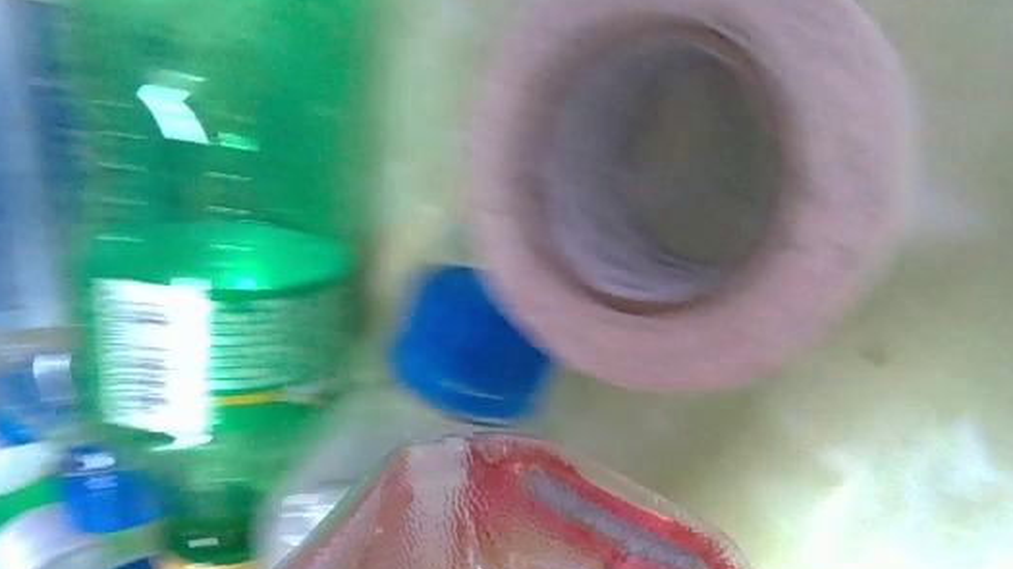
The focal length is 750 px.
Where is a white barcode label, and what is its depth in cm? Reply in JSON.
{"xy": [153, 328], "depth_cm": 14.6}
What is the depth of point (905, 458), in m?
0.131
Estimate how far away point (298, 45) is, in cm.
14.6
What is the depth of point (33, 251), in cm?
17.8
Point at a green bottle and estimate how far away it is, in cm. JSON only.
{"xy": [219, 47], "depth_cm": 13.6}
